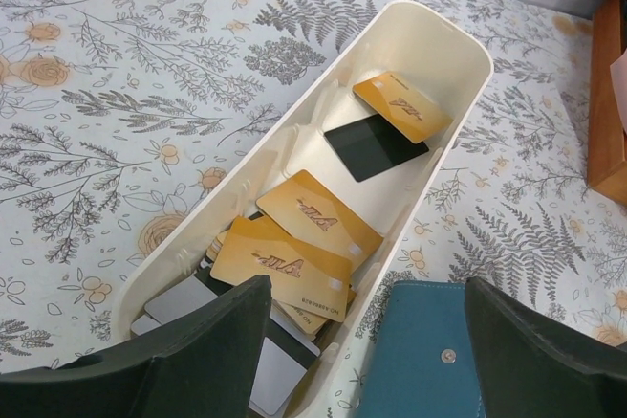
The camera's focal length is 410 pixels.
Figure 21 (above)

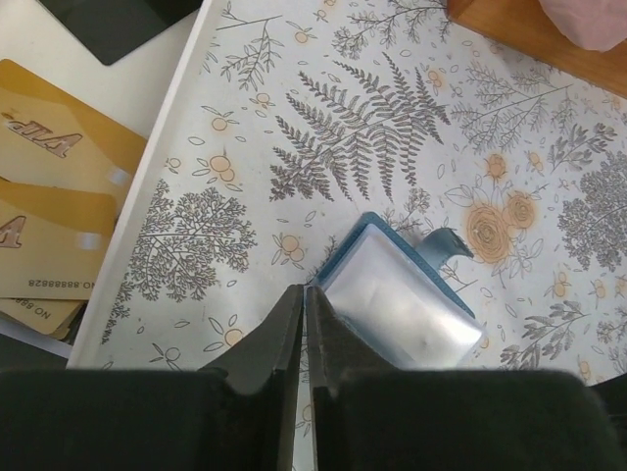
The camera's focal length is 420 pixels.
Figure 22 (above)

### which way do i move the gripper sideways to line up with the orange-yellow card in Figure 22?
Left

